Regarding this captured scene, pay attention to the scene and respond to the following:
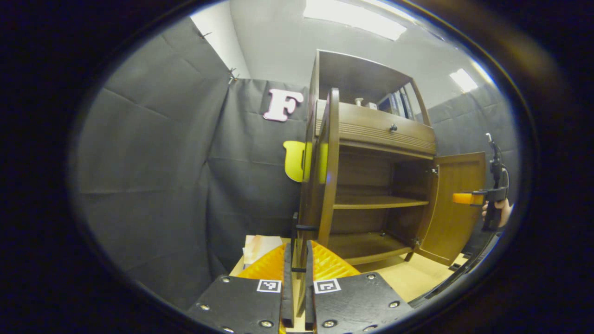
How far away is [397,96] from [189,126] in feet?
3.935

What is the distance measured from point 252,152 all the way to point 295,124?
1.289 ft

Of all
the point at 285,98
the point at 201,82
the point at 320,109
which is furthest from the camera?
the point at 285,98

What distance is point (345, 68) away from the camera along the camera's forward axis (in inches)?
25.67

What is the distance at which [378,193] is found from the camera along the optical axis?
2.707 feet

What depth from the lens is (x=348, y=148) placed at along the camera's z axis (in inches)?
20.98

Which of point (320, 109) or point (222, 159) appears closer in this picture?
point (320, 109)

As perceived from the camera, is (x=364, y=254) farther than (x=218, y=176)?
No

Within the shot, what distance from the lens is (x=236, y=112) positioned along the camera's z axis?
0.951 m

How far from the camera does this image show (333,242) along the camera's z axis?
26.62 inches

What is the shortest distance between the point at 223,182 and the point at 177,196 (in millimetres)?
343

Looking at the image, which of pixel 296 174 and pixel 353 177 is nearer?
pixel 353 177

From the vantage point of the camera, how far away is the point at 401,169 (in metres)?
0.738

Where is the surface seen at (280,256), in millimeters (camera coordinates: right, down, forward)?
(-13, 80, 99)

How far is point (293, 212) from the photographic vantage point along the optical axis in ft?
3.124

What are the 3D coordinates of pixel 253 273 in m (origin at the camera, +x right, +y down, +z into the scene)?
(-0.029, 0.079, 0.072)

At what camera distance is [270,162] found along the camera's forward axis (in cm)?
97.1

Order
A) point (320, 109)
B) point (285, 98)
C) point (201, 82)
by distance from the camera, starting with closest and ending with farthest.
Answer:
point (320, 109), point (201, 82), point (285, 98)

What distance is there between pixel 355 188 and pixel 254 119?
85.9 cm

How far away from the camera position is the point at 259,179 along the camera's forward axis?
36.72 inches

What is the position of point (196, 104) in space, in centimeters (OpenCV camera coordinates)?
(-59.4, -43.6, 65.4)

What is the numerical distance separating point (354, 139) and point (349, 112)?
0.116 metres

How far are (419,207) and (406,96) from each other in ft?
2.396
